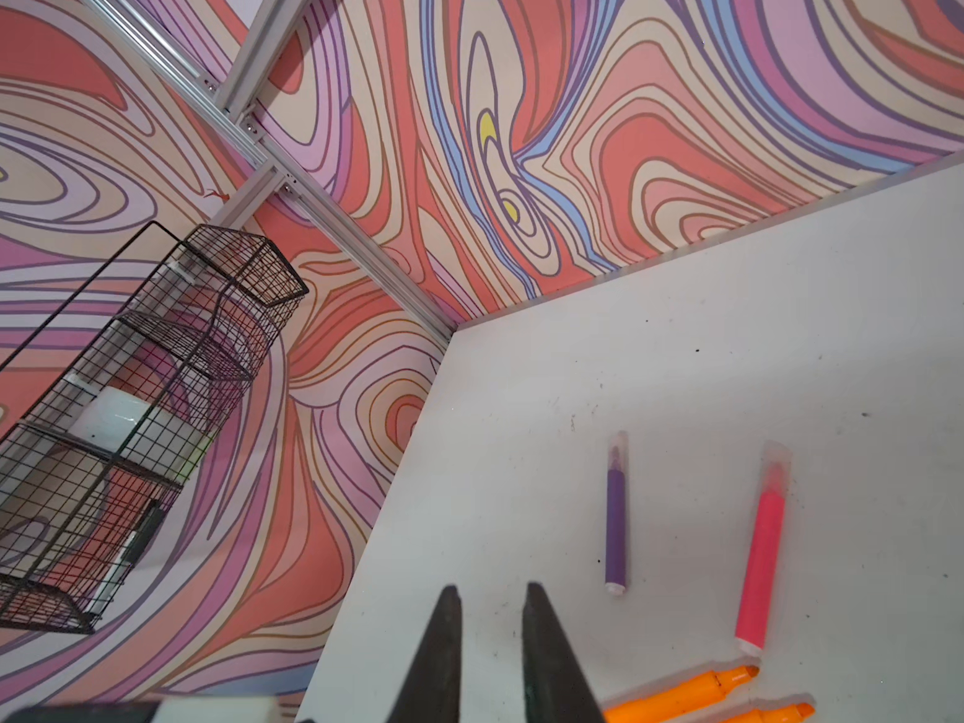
camera-to-purple pen at column 616, row 478 distance (centimeters) = 38.0
the purple pen at column 616, row 478 horizontal offset from tool tip (centimeters; use signs: + is right) = +12.2
the orange pen at column 706, row 687 along-axis offset from the gripper tips (centimeters) = 8.4
gripper-frame in-plane fingertip move to the orange pen at column 706, row 687 (centimeters; positive means right and down) = +13.9, +19.3
